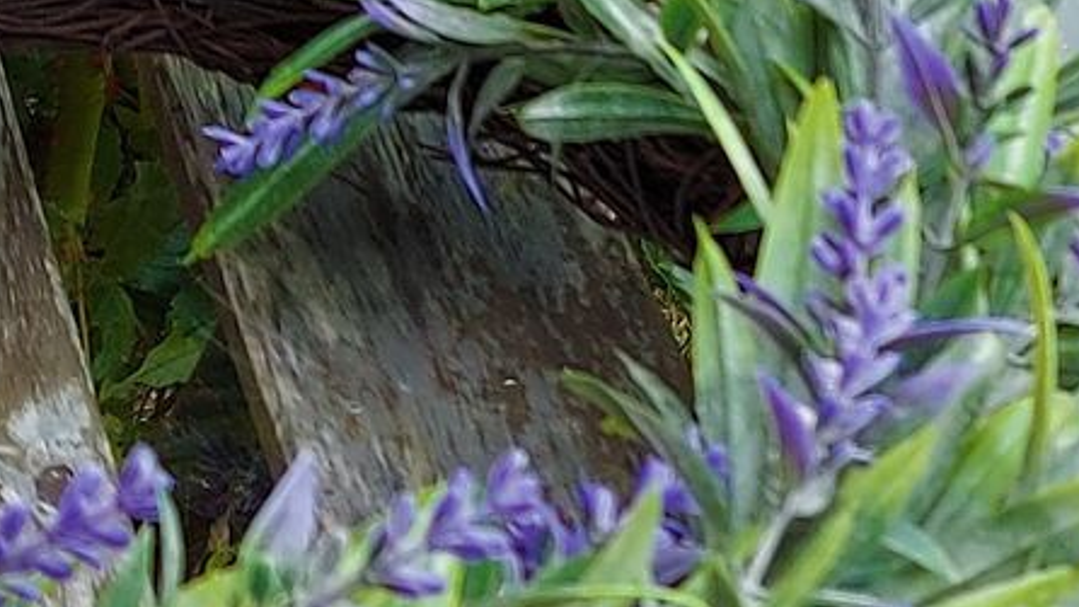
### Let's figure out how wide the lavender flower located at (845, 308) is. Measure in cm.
2.5 cm

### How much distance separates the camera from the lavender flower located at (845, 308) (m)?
0.683 m

